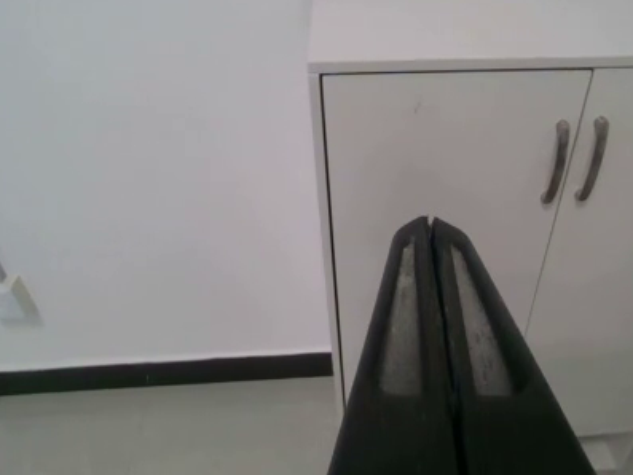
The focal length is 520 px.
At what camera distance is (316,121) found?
43.4 centimetres

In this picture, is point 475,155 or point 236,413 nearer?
point 475,155

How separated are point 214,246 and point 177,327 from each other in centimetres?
20.8

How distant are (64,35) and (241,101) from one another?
0.702ft

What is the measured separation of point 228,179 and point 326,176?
350 mm

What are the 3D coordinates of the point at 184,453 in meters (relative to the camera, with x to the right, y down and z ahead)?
(-0.234, 0.389, 0.958)

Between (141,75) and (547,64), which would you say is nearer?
(547,64)

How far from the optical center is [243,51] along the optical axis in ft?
2.236

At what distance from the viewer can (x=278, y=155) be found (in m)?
0.765

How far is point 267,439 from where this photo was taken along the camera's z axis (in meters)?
0.961

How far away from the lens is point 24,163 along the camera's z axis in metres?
0.784

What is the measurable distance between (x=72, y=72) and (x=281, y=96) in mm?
257

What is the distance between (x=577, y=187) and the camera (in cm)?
48.6

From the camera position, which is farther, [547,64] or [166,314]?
[166,314]

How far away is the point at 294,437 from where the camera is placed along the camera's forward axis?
3.133ft

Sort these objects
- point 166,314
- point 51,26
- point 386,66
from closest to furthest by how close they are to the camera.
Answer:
point 386,66 < point 51,26 < point 166,314

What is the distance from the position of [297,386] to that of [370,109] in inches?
28.56

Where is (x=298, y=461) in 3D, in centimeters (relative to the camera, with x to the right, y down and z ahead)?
(-2.9, 39.8, 92.1)

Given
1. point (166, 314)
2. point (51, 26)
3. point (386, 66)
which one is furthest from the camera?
point (166, 314)

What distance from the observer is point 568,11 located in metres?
0.516

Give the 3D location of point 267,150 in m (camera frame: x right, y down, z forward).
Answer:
(-0.067, -0.122, 0.762)

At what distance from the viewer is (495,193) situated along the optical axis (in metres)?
0.489

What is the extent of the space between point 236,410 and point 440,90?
2.554 ft
